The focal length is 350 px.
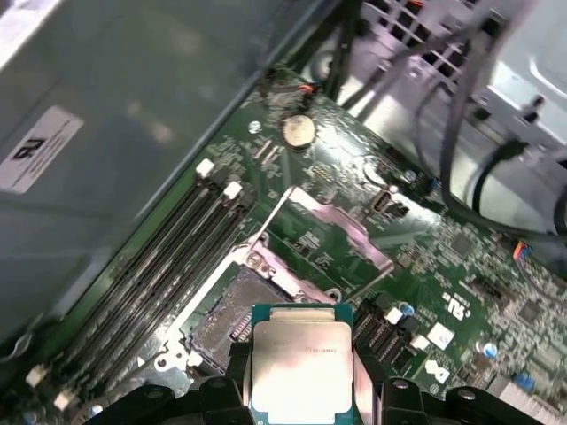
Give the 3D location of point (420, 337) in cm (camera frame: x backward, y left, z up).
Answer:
(-19.2, -7.6, -6.7)

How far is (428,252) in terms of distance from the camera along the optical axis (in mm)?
216

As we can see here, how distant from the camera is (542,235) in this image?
0.205 m

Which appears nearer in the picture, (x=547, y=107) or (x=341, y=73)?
(x=547, y=107)

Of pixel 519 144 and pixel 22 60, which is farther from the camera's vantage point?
pixel 519 144

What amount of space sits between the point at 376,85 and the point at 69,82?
0.638 feet

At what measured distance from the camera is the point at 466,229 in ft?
0.715

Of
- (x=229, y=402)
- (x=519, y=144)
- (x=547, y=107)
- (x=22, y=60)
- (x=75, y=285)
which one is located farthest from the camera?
(x=519, y=144)

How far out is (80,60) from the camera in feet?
0.316

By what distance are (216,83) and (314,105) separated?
0.069 metres

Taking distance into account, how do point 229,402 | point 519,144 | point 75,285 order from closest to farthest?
point 229,402
point 75,285
point 519,144

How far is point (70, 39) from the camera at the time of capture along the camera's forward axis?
0.089 metres

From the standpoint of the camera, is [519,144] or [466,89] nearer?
[466,89]

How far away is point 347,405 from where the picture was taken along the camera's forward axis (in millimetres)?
150

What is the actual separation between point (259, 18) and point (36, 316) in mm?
195

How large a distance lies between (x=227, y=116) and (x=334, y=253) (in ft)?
0.353

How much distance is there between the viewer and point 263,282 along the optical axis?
0.209 meters

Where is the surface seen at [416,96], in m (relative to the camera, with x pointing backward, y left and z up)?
(-0.238, -0.092, 0.081)

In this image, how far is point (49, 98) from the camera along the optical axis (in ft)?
0.315

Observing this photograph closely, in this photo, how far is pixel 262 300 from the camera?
0.208 m

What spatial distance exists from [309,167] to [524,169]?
147 millimetres

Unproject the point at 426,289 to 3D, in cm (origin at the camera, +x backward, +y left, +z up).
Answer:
(-21.5, -8.9, -4.5)

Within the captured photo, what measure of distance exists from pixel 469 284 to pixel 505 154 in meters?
0.089
